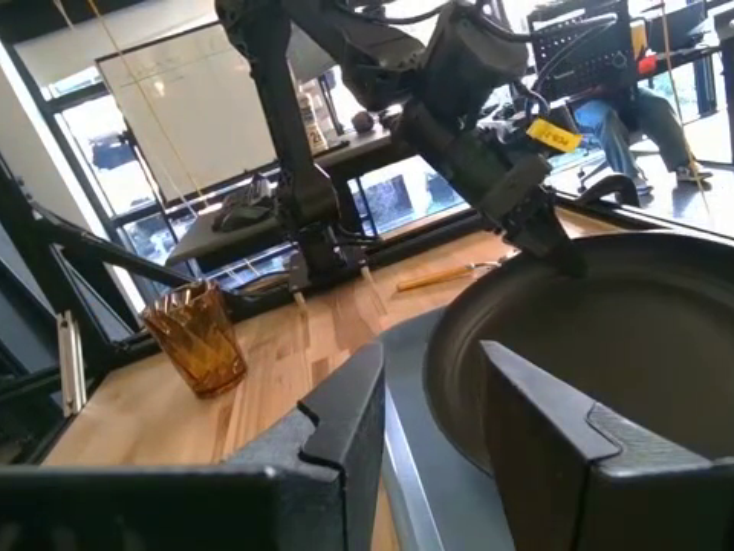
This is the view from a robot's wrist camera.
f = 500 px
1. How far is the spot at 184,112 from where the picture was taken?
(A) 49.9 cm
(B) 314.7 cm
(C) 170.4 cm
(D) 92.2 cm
(B)
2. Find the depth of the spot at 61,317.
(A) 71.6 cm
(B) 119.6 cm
(A)
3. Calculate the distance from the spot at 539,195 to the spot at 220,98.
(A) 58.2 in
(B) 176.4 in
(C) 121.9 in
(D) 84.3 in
(C)
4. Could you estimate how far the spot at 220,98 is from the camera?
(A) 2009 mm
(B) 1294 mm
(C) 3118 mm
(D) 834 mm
(C)
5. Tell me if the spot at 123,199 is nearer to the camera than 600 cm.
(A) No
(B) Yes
(B)
